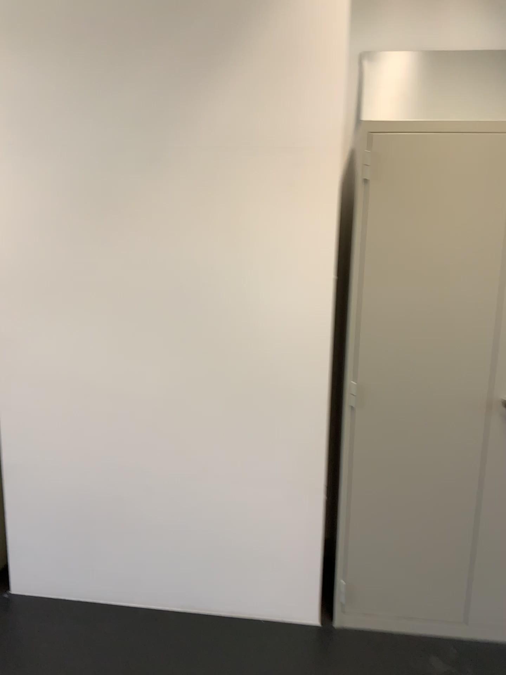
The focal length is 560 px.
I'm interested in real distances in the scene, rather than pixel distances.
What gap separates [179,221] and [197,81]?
47 centimetres

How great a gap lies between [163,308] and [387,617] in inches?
58.0

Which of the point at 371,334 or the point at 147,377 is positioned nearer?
the point at 371,334

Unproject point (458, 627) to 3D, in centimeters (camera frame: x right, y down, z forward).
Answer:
(79, 114, 215)

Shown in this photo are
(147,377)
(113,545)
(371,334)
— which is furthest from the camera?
(113,545)

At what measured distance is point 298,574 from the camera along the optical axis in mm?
2215

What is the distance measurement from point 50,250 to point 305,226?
95 centimetres

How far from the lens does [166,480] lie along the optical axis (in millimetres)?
2215

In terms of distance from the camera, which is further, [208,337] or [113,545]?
[113,545]

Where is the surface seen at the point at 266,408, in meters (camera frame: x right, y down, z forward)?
(0.05, 0.29, 2.11)

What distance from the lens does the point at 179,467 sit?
2.19m

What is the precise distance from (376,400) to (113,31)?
1580 mm

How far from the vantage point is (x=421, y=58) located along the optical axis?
2250 millimetres

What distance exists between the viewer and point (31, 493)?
2305 millimetres

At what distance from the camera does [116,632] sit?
2.16m

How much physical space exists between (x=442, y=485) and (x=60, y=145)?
186cm

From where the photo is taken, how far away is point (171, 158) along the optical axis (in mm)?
1977

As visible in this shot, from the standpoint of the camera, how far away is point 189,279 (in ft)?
6.74

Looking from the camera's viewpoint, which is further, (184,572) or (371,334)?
(184,572)

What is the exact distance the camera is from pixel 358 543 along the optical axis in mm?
2143

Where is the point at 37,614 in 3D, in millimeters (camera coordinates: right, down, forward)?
(-859, 1135, 2248)

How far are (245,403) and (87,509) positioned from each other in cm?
80

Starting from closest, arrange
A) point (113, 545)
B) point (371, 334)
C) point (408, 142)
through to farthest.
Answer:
point (408, 142) < point (371, 334) < point (113, 545)
